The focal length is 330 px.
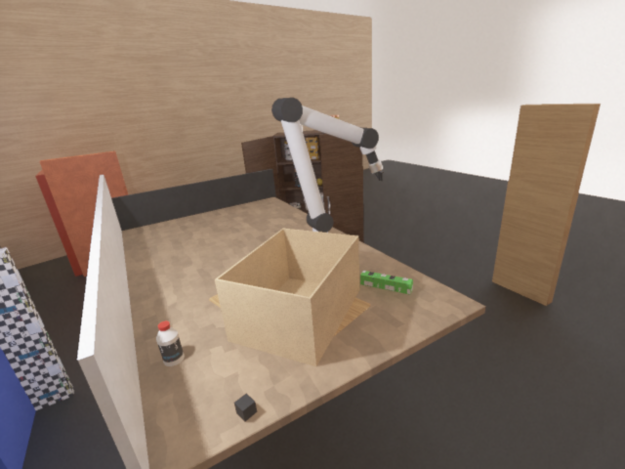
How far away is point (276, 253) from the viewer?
4.058 ft

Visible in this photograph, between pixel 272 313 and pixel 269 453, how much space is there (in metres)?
0.888

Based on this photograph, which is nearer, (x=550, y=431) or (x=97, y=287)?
(x=97, y=287)

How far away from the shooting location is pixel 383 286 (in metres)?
1.226

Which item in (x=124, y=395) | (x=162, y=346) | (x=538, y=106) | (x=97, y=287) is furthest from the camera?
(x=538, y=106)

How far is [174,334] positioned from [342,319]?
505mm

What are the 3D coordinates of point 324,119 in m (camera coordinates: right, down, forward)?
(0.053, -0.495, 1.430)

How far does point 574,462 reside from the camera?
1291 mm

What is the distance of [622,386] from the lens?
1.586m

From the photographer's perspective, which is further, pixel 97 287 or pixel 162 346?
pixel 162 346

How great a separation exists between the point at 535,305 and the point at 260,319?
2074 mm

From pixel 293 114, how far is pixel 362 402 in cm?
136.0

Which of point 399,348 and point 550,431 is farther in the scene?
point 550,431

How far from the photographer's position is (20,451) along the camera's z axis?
57.23 inches

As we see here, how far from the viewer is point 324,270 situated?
1260 millimetres

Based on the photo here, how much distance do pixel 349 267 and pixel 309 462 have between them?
0.886m

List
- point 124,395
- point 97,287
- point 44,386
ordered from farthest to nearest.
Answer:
point 44,386, point 97,287, point 124,395

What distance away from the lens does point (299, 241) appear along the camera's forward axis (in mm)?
1258

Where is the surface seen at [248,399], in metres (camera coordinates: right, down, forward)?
(-0.150, 0.387, 0.780)

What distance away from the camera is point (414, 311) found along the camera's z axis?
1.098m

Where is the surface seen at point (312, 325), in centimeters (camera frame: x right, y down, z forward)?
(-0.1, 23.5, 85.2)

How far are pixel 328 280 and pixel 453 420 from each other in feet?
3.535

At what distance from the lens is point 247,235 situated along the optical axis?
1.808 meters
